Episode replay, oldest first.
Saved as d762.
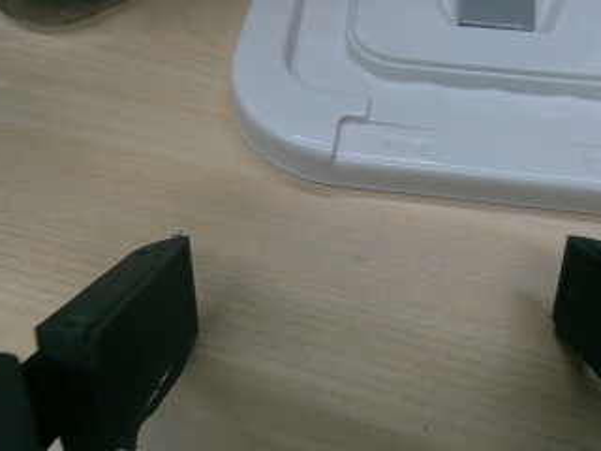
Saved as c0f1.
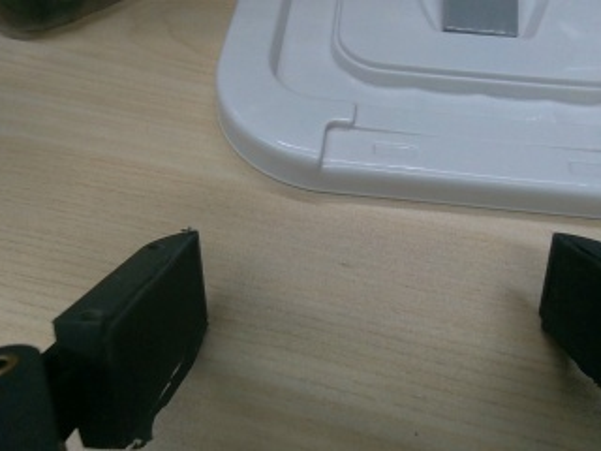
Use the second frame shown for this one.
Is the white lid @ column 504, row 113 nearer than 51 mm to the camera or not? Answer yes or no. no
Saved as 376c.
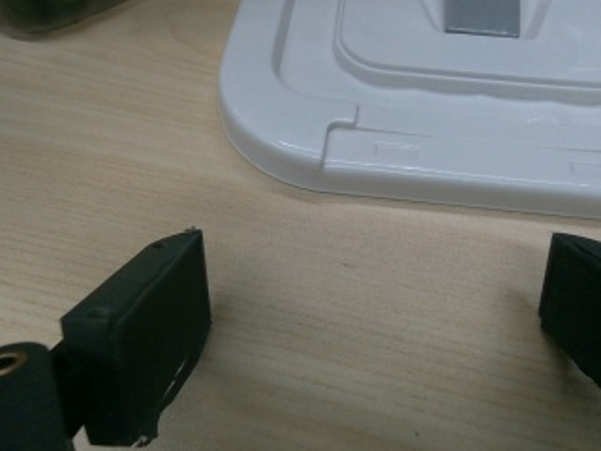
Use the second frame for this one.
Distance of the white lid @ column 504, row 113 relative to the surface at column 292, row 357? 95 mm
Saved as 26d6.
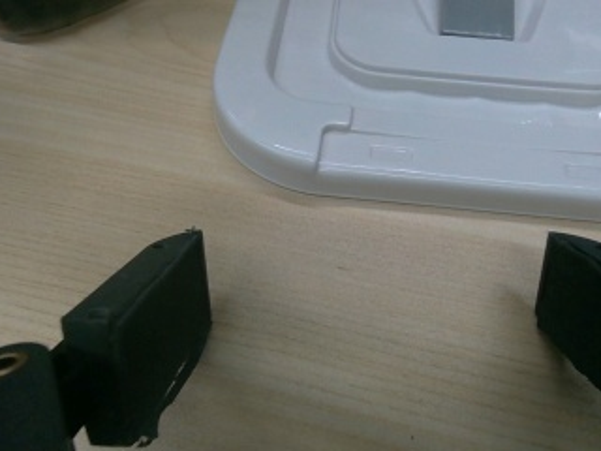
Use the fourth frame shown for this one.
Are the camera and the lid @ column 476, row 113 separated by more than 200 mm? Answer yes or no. no
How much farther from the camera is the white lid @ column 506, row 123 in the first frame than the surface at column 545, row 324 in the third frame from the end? 21 mm
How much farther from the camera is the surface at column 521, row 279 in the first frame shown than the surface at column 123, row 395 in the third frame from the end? 37 mm
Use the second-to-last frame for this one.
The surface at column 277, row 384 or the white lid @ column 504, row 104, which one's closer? the surface at column 277, row 384
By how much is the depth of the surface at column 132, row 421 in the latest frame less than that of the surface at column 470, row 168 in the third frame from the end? 42 mm
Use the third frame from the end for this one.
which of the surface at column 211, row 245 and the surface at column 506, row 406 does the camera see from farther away the surface at column 211, row 245
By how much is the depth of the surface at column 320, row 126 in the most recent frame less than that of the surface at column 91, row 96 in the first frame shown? 31 mm
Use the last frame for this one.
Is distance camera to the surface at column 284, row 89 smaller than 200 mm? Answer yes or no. yes
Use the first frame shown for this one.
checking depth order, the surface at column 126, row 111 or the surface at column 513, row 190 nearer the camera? the surface at column 513, row 190
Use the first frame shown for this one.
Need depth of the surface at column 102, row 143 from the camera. 134 mm
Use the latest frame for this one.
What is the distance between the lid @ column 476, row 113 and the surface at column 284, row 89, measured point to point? 60 mm
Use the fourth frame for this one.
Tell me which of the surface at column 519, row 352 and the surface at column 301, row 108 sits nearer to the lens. the surface at column 519, row 352
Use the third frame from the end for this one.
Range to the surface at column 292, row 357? 97 mm
